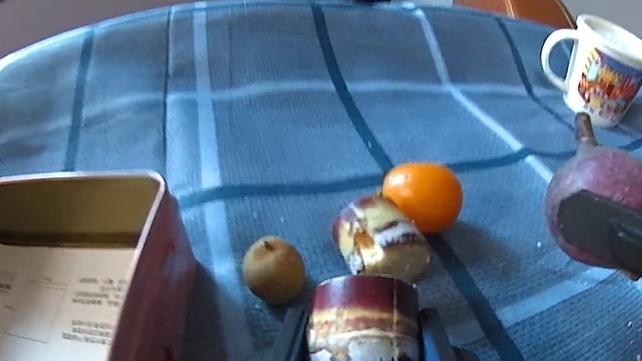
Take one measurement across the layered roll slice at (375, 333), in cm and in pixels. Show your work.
True span ≈ 3.2 cm
Endpoints: (306, 335), (419, 332)
Span in the image = sqrt((419 - 306)^2 + (335 - 332)^2) = 113 px
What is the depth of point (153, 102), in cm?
22.3
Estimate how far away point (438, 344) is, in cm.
9.6
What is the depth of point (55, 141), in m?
0.197
